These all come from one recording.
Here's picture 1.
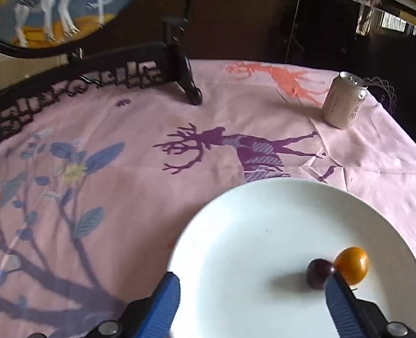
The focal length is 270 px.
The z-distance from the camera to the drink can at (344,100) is 40 centimetres.
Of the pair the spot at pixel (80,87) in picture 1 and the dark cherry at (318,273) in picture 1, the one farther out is the spot at pixel (80,87) in picture 1.
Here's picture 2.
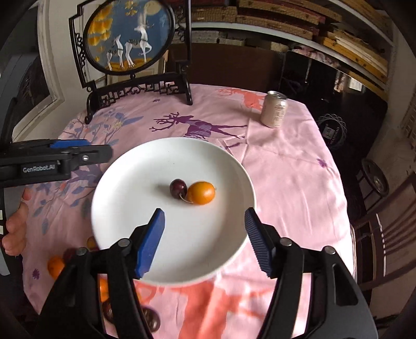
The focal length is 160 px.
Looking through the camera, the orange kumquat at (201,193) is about 23 centimetres away.
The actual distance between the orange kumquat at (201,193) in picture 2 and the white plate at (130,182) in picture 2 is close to 14 centimetres.
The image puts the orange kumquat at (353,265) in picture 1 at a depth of 21 centimetres.
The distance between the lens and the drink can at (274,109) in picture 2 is 36 centimetres.
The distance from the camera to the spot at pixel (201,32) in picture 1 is 99 centimetres.
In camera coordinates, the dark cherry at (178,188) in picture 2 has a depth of 24 centimetres.
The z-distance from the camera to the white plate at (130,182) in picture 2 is 26 centimetres.
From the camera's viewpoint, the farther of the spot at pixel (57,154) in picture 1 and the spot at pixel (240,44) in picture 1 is the spot at pixel (240,44) in picture 1.
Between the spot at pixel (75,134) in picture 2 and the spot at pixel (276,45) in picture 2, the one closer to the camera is the spot at pixel (75,134) in picture 2.
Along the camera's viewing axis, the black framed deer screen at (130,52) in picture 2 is 36 centimetres out.
